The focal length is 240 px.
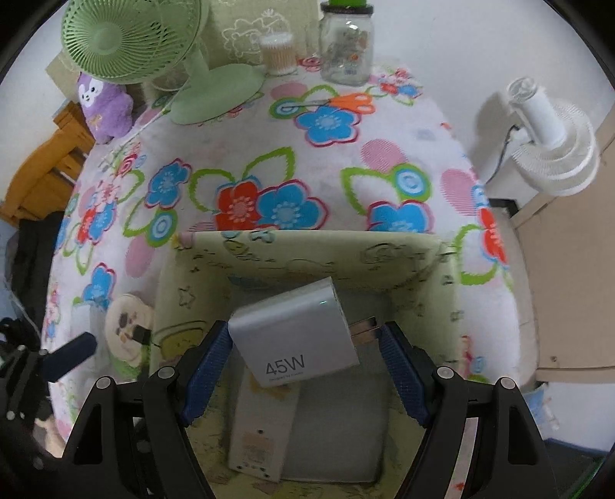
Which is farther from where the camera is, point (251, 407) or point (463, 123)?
point (463, 123)

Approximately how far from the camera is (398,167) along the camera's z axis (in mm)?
235

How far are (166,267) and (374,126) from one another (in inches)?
11.01

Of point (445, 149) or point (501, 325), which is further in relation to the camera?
point (445, 149)

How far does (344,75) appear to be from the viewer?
270 millimetres

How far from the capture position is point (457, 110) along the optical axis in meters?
0.44

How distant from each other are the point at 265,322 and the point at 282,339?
0.01 meters

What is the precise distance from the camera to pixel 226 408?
6.21 inches

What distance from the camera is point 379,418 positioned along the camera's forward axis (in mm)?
157

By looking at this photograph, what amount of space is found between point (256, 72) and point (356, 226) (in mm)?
337

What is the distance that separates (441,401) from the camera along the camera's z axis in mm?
57

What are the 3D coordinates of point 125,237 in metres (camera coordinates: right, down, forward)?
(-0.239, -0.033, 0.246)

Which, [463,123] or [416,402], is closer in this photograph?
[416,402]

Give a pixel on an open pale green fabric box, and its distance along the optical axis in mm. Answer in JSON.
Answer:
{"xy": [384, 265], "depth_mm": 124}

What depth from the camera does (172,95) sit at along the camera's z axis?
347mm

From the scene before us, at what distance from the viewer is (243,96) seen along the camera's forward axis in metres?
0.30

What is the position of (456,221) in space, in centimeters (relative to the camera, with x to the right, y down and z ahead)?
(15.8, -4.3, 21.1)

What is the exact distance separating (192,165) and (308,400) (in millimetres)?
299
